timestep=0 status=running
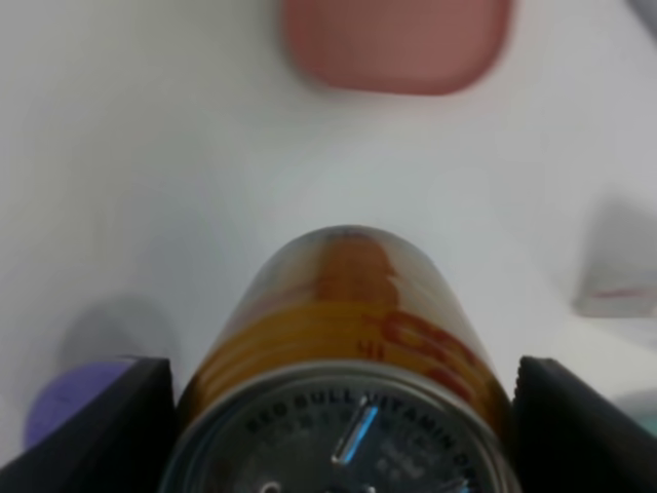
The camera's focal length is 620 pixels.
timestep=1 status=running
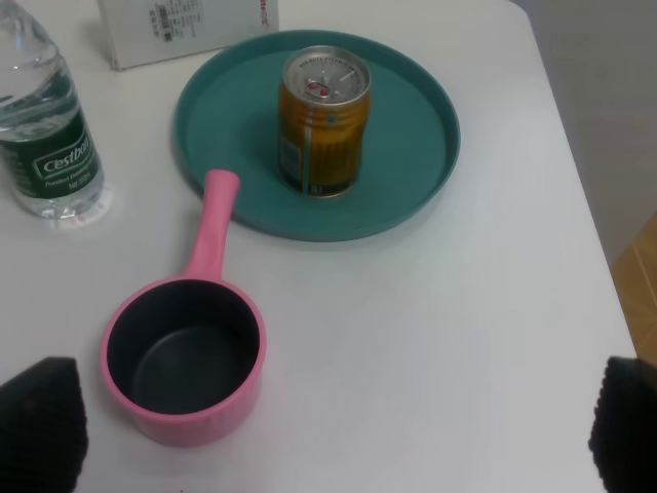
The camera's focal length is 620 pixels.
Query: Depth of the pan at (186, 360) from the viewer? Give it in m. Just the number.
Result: 0.382
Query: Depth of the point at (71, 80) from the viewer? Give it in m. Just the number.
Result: 0.380
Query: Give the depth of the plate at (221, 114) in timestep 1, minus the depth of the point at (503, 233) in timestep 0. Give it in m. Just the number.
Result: 0.138
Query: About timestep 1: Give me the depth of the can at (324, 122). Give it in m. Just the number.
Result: 0.408
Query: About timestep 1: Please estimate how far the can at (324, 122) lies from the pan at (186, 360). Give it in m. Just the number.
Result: 0.175
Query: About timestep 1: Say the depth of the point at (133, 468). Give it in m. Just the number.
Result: 0.348
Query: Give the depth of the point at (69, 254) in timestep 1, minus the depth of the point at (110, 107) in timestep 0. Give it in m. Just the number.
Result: 0.070
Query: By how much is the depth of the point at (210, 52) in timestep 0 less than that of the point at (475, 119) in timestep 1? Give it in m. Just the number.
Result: 0.177
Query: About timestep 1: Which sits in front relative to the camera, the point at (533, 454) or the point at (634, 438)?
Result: point at (634, 438)
